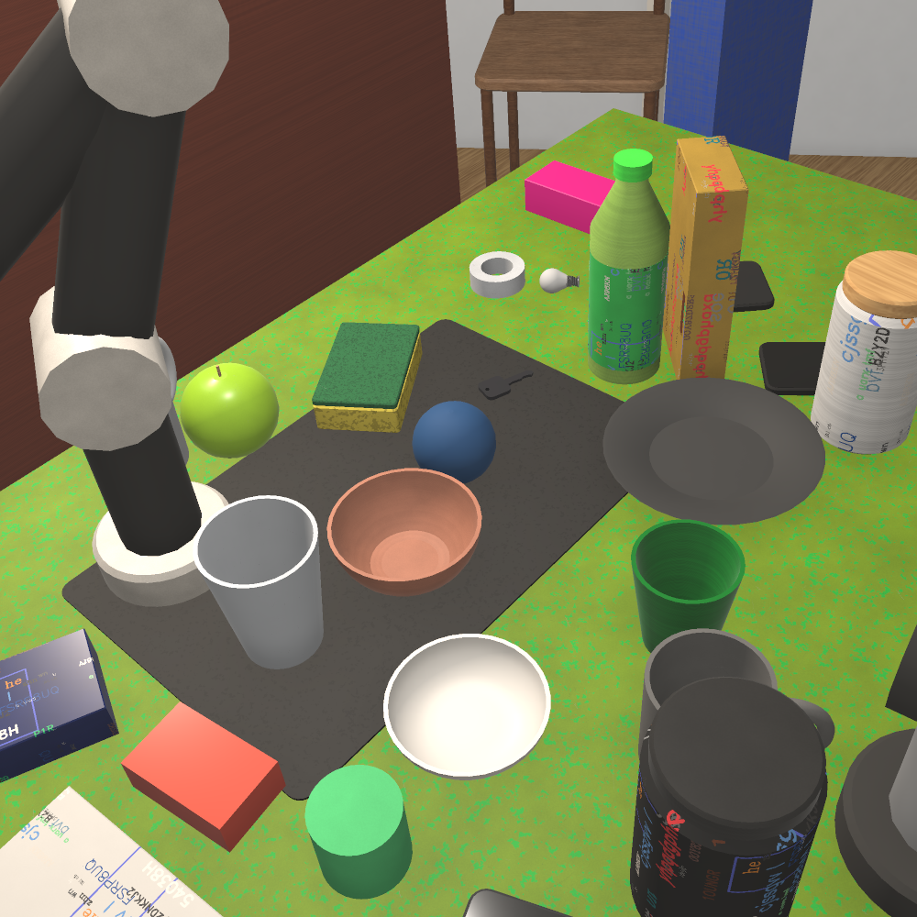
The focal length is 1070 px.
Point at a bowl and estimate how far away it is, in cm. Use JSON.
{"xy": [405, 531], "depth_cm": 82.1}
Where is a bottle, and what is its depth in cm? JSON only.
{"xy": [627, 275], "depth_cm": 86.4}
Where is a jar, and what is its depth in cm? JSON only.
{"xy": [870, 356], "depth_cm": 78.8}
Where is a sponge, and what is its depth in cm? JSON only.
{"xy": [368, 377], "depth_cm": 91.7}
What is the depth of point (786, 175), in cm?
118.6
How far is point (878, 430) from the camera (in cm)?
83.2
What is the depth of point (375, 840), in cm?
58.9
